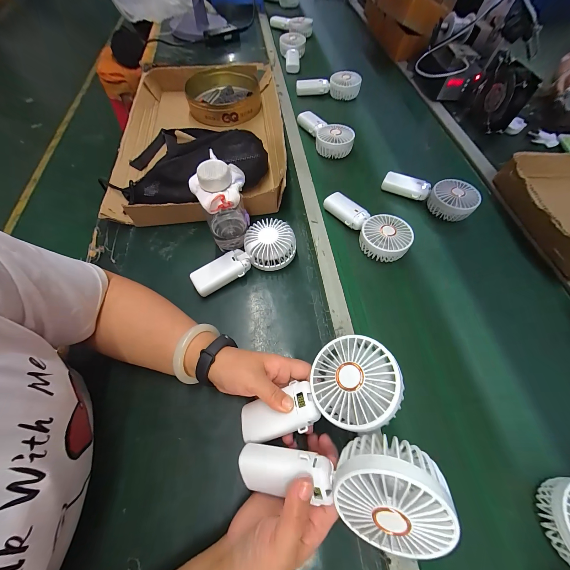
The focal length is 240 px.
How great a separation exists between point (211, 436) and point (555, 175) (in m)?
0.817

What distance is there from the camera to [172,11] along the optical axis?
788 mm

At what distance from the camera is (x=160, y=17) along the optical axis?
2.555 feet

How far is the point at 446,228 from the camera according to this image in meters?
0.502

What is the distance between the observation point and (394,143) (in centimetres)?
59.4

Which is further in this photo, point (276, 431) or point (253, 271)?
point (253, 271)

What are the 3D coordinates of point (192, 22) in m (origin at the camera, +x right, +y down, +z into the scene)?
(-0.296, -0.843, 0.776)

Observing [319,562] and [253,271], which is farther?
[253,271]

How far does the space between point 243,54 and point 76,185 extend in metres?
1.336

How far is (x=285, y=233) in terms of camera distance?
15.66 inches

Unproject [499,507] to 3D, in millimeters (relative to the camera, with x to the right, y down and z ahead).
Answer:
(260, 271, 293)

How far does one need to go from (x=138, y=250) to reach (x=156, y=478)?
13.59 inches

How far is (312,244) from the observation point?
1.454 feet

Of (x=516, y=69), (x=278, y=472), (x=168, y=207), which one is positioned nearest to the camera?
(x=278, y=472)

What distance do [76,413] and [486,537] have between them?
1.532 ft

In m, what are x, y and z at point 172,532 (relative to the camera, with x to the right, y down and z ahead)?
(-0.121, 0.266, 0.260)

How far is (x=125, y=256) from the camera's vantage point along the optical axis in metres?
0.428

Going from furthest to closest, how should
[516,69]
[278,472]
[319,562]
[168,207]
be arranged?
[516,69] → [168,207] → [319,562] → [278,472]

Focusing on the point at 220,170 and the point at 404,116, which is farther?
the point at 404,116

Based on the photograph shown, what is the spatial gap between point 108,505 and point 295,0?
61.95 inches

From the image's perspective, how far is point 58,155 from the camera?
1.451 meters

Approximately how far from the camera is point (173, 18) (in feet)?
2.559

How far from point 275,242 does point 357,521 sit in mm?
335
